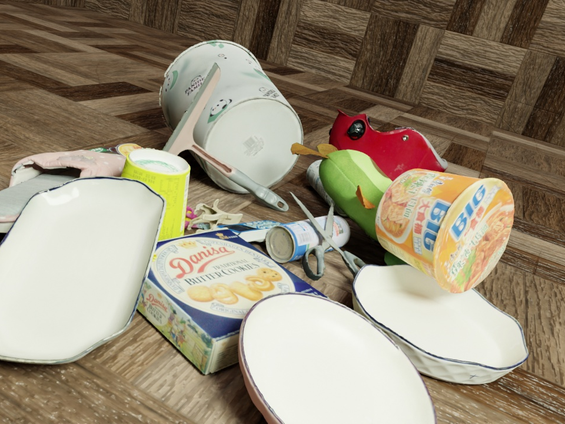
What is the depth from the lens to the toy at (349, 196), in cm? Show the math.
Edge pixels: (291, 146), (375, 225)
Real span across the view ≈ 17.9 cm
Span in the image = √((375 − 291)² + (225 − 146)²) = 115 px
Focal length ≈ 540 px
Distance = focal length × real span / span in the image = 540 × 17.9 / 115 = 84.1 cm
